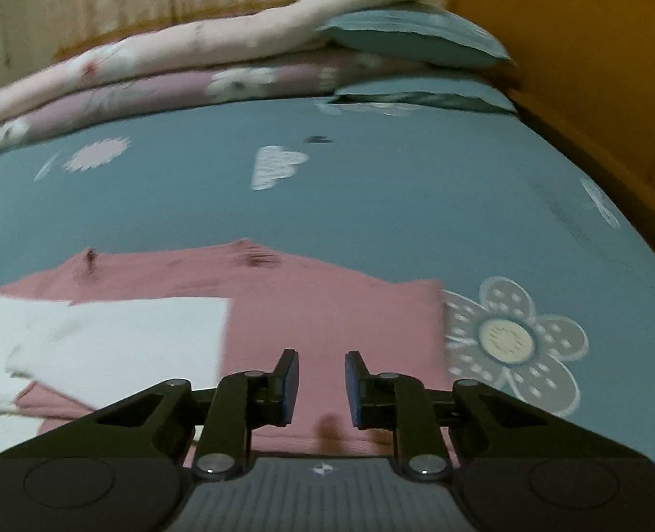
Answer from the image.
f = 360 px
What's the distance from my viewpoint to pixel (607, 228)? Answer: around 37.4 centimeters
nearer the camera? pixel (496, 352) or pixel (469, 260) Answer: pixel (496, 352)
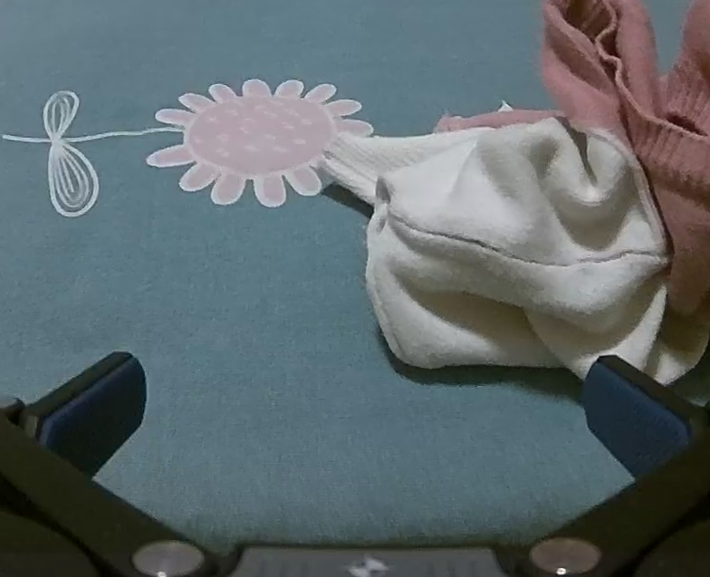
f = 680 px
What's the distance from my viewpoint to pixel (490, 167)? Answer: around 28.9 centimeters
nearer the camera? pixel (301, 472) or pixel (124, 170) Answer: pixel (301, 472)
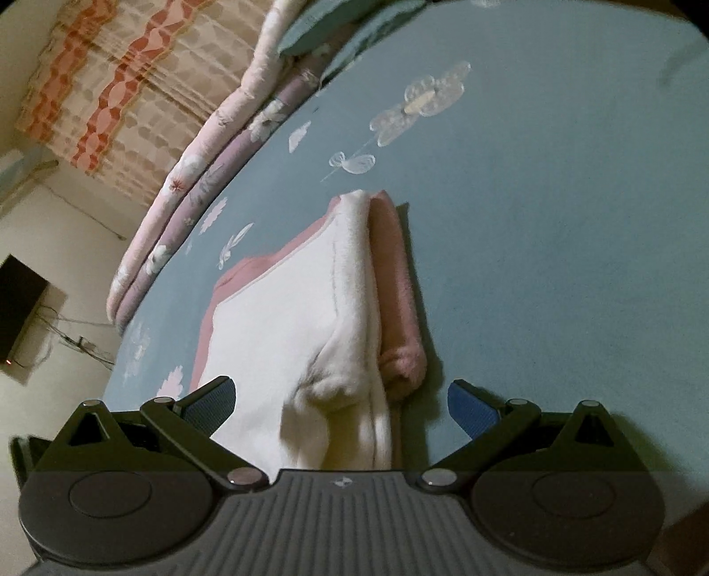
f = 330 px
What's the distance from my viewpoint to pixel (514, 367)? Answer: around 13.4 centimeters
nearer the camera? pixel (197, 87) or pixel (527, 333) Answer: pixel (527, 333)
